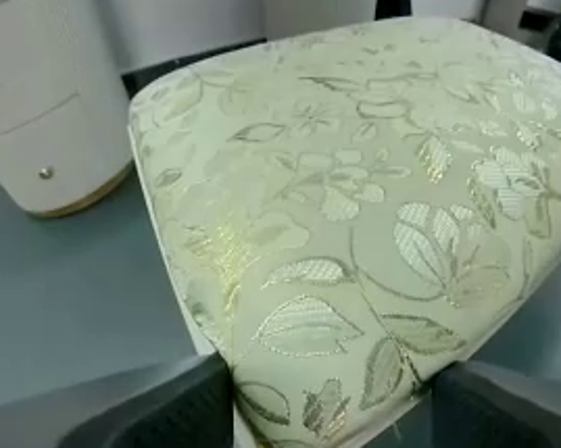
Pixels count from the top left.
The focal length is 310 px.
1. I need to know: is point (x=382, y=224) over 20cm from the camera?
no
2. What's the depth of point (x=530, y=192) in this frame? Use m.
0.09m
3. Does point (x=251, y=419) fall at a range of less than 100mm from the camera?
yes
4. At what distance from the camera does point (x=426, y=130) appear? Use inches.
4in
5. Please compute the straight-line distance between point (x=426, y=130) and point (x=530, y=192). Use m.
0.05m
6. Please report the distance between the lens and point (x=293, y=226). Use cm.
10cm
